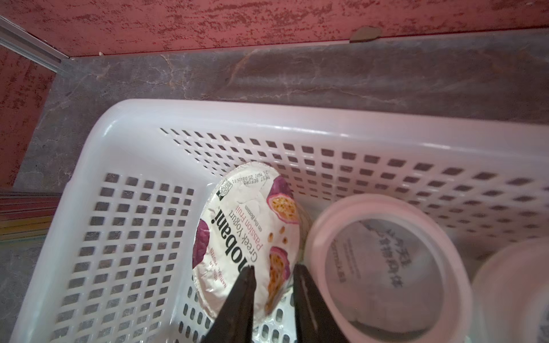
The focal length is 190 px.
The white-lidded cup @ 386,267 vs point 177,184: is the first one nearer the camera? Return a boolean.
True
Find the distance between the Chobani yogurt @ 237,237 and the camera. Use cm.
Approximately 13.4 cm.
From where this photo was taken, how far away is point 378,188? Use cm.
The depth is 11.7 cm.
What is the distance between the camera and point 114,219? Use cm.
Point 114,219 sits about 15.5 cm away.
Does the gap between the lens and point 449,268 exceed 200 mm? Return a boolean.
False
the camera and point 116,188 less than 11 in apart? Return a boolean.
True
